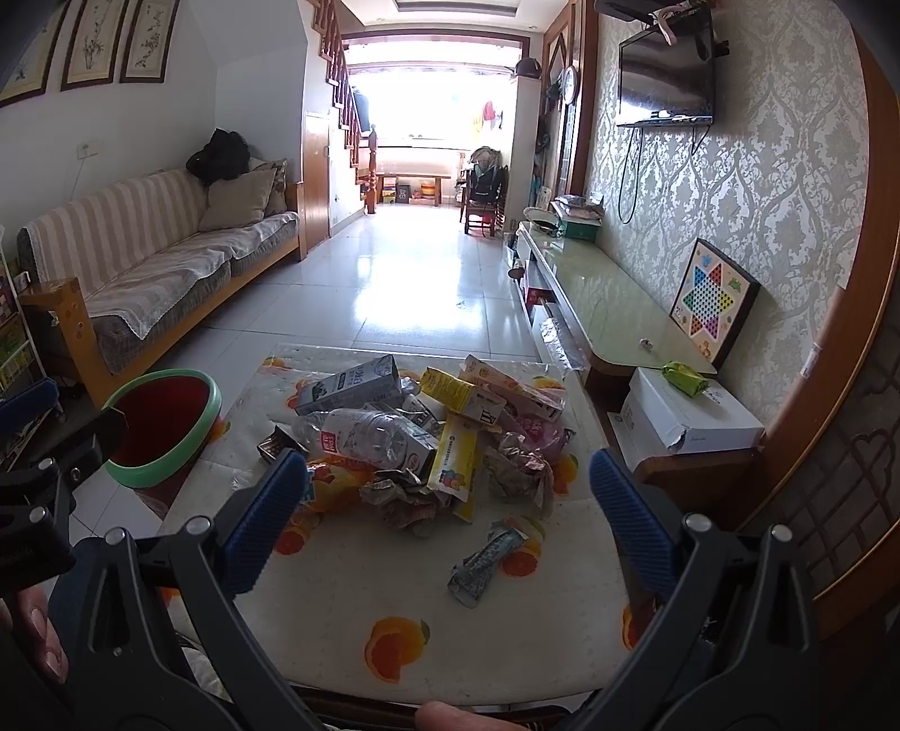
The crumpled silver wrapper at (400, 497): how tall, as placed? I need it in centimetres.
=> It stands 7 centimeters high.
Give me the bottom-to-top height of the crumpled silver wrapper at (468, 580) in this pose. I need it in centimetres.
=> Its top is 3 centimeters up.
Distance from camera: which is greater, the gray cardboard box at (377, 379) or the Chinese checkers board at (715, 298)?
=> The Chinese checkers board is the farther one.
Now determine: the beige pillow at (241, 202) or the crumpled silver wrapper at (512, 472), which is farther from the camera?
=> The beige pillow is further.
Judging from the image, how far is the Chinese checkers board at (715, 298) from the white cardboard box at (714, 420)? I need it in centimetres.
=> Estimated: 41 centimeters.
